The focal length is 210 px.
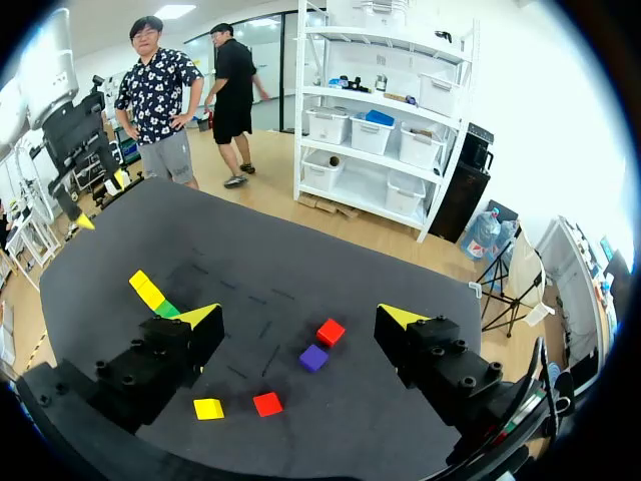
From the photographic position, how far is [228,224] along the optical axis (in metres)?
0.495

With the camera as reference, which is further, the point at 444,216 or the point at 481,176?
the point at 444,216

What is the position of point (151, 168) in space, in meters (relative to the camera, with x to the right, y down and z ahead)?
(-0.986, -0.412, 1.032)

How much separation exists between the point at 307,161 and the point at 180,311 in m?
1.480

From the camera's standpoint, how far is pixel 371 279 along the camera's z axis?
39.8cm

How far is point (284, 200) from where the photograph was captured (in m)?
1.805

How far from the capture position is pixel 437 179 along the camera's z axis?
1181 millimetres

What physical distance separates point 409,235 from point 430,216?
9.96 inches

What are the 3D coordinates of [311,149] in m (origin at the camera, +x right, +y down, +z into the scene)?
(0.038, -0.701, 1.675)

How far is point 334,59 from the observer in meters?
1.309

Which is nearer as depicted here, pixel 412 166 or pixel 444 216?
pixel 412 166

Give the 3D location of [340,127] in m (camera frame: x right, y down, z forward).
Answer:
(0.220, -0.716, 1.295)

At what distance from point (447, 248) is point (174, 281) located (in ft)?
5.870

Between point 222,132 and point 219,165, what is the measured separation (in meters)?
0.749

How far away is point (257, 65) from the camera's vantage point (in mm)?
2544

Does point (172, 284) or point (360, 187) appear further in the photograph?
point (360, 187)

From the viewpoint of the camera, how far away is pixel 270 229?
1.605 feet

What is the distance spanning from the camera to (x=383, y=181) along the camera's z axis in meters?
1.798

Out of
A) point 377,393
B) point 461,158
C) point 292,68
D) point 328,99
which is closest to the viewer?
point 377,393

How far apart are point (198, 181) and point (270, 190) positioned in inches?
32.94

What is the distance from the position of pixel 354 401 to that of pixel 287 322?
170 millimetres

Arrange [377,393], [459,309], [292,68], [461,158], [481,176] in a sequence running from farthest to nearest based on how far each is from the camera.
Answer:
1. [292,68]
2. [461,158]
3. [481,176]
4. [459,309]
5. [377,393]

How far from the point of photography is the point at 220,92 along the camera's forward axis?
4.387 ft
